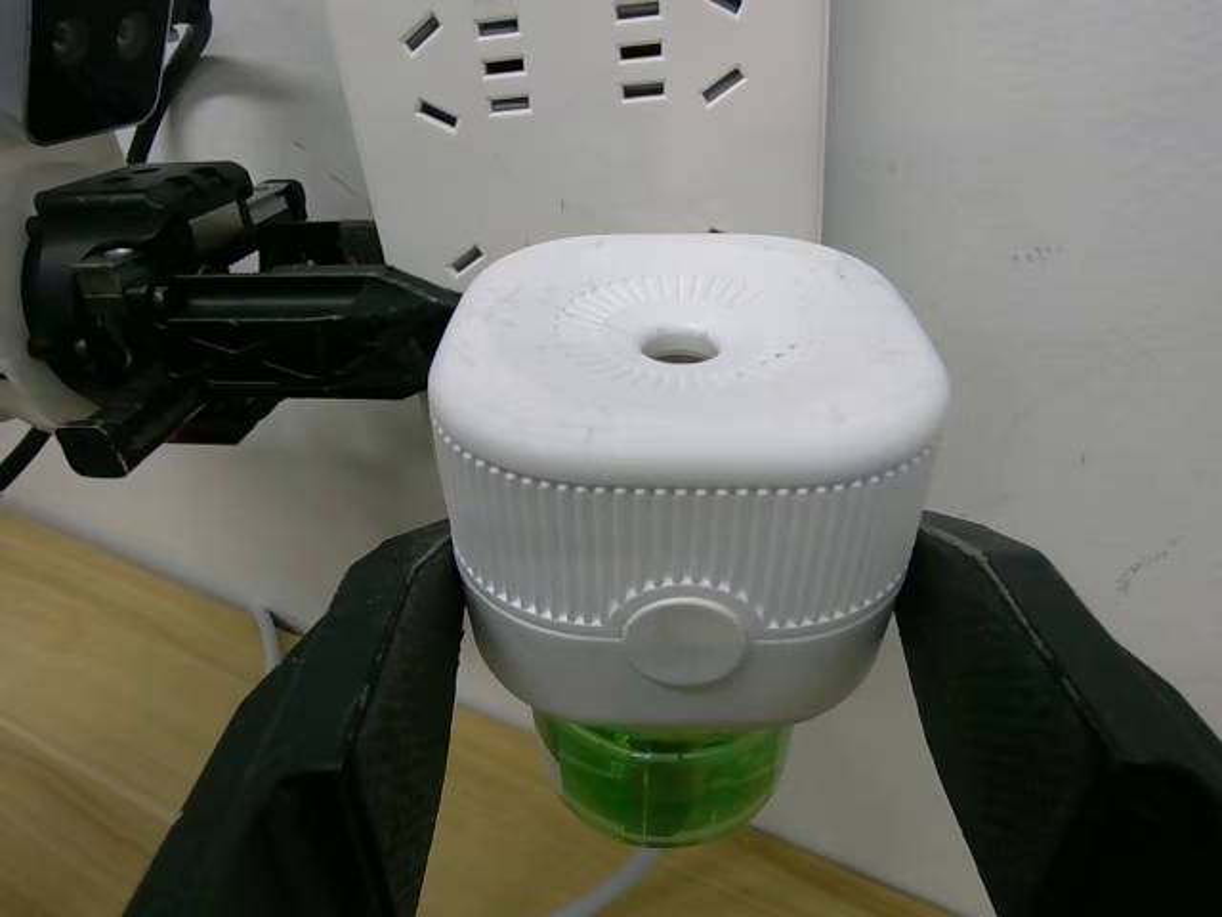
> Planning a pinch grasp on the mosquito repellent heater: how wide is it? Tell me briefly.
Maybe 0.052 m.
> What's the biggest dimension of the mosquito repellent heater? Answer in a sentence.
That's around 0.089 m.
